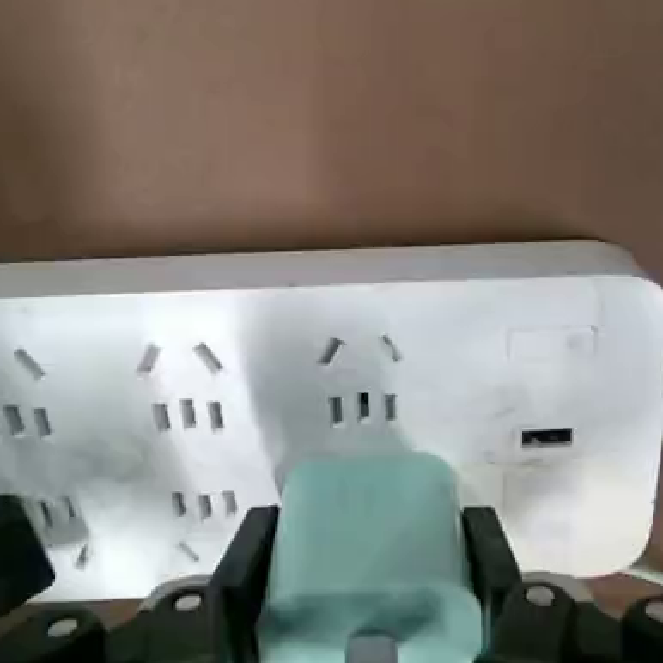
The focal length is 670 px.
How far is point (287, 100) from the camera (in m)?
0.157
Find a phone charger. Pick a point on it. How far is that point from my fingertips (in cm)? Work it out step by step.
Where the fingertips would meet: at (378, 533), depth ≈ 15.6 cm
Phone charger: at (370, 547), depth ≈ 13.0 cm
Forward = object depth - fingertip depth = 13.0 - 15.6 = -2.6 cm
Right of the fingertips ≈ 0.0 cm
Down from the fingertips ≈ -0.6 cm
Distance = √(forward² + right² + down²) = √((-2.6)² + 0.0² + (-0.6)²) = 2.7 cm
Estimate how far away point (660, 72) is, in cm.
15.9
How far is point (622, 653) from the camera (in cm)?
9.9
